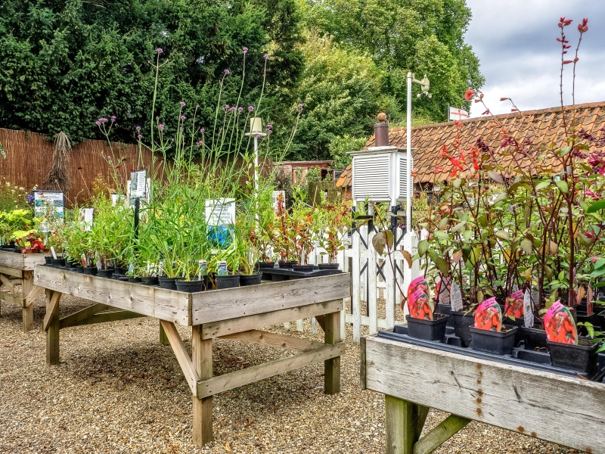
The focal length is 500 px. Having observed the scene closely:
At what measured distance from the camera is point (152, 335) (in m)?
4.37

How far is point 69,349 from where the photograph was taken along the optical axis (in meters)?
3.93

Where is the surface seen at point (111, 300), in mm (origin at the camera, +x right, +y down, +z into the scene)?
(-1073, 414, 2787)

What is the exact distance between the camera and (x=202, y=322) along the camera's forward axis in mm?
2244

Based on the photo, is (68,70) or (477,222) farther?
(68,70)

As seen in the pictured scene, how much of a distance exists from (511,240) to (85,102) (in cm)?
1072

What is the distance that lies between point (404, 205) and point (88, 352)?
4055mm

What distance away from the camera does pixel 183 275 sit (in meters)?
2.49

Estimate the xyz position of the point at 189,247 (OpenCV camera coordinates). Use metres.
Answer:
(-0.56, 0.10, 2.48)

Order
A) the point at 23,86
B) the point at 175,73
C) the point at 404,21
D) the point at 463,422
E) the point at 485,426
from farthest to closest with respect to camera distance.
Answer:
the point at 404,21 → the point at 175,73 → the point at 23,86 → the point at 485,426 → the point at 463,422

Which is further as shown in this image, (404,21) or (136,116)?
(404,21)

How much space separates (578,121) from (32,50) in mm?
10451

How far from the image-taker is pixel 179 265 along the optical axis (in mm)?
2510

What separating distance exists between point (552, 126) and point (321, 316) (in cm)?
694

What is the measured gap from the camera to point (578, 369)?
1331 millimetres

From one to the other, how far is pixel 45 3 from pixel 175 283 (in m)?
10.8

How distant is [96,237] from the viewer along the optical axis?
3.03 m

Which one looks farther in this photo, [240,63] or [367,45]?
[367,45]

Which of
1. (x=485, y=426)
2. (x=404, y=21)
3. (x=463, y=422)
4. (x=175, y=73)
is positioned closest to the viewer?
(x=463, y=422)

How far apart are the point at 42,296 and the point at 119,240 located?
12.8 ft

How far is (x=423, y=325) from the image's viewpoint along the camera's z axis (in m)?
1.61

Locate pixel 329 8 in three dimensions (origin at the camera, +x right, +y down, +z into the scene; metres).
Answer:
(1.36, -11.03, 25.09)

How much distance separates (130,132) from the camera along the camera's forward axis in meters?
11.8
